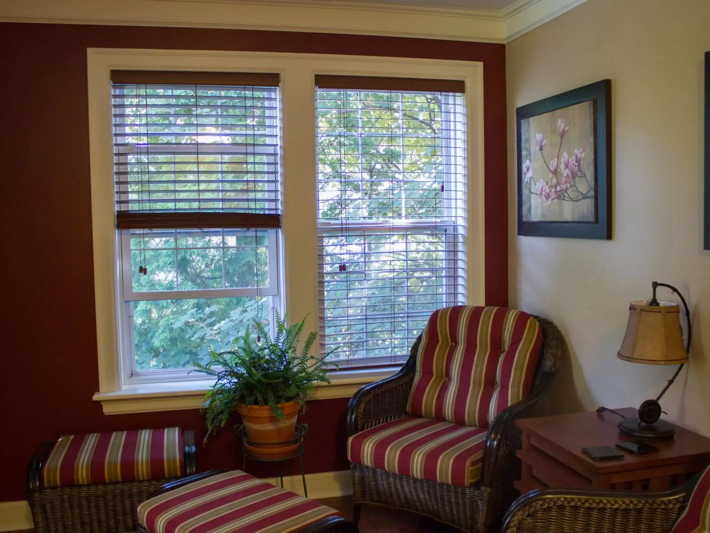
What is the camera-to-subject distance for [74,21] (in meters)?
3.03

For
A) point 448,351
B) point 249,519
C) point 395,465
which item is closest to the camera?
point 249,519

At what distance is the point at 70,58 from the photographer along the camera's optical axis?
10.0ft

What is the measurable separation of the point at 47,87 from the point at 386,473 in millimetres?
2344

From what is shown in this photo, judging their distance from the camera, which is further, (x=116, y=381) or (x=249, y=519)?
(x=116, y=381)

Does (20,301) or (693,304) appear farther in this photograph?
(20,301)

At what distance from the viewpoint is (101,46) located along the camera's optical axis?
307 centimetres

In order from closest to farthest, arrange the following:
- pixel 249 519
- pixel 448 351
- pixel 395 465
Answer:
pixel 249 519 → pixel 395 465 → pixel 448 351

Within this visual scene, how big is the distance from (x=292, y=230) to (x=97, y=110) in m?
1.08

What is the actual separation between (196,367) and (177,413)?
0.79 ft

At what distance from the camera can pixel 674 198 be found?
93.0 inches

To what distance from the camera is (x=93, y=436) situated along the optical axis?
9.86 feet

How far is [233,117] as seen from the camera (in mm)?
3209

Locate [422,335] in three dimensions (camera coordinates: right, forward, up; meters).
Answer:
(0.35, 3.32, -0.35)

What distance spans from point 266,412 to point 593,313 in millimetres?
1498

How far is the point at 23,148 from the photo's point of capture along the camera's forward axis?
3029 millimetres

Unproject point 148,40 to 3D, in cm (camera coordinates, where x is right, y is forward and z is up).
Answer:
(-99, 310, 108)

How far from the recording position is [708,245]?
2.19 metres

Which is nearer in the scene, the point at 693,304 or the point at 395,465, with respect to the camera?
the point at 693,304

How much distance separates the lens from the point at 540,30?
124 inches

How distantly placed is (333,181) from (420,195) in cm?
48

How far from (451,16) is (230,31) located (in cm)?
114

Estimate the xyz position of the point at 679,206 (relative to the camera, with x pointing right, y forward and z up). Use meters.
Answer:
(1.17, 2.34, 0.22)
